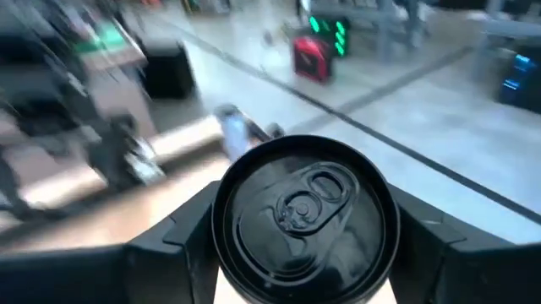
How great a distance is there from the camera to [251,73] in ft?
10.753

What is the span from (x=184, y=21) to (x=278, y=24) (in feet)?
5.681

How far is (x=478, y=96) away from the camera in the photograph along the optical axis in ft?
7.714

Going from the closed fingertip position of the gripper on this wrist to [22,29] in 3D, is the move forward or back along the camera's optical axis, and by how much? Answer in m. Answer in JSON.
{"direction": "forward", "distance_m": 0.183}

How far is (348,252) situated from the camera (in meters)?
0.083

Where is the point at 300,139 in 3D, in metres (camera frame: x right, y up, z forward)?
(0.011, 0.004, 0.100)

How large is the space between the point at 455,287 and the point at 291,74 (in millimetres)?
3218

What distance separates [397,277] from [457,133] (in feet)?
7.650

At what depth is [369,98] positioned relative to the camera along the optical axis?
253.9 cm

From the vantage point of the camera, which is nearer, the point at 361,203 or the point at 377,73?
the point at 361,203

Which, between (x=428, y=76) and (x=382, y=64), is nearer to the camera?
(x=428, y=76)

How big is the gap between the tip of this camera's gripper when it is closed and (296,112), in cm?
242.1

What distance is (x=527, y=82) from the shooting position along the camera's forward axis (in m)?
2.034

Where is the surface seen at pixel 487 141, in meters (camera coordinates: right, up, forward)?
(1.521, 0.068, 1.897)

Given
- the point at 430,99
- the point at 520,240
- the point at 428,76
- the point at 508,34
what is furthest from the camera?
the point at 428,76

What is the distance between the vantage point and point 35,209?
585 mm

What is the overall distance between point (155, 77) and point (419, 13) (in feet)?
9.357

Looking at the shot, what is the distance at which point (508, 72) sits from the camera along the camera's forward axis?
209.2 cm

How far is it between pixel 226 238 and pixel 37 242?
0.733 meters

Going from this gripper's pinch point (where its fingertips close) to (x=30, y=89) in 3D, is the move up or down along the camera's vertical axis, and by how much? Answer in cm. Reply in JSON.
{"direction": "up", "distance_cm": 8.5}

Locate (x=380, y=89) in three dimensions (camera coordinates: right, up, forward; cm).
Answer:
(107.0, 58.6, 262.1)

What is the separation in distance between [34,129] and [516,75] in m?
2.824

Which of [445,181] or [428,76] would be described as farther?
[428,76]

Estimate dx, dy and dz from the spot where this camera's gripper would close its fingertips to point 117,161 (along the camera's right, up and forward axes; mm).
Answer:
(-341, -4, 492)

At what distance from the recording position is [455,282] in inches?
2.48

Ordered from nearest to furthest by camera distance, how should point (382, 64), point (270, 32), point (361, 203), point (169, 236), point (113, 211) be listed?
point (169, 236) → point (361, 203) → point (113, 211) → point (382, 64) → point (270, 32)

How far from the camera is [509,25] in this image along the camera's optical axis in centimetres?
198.4
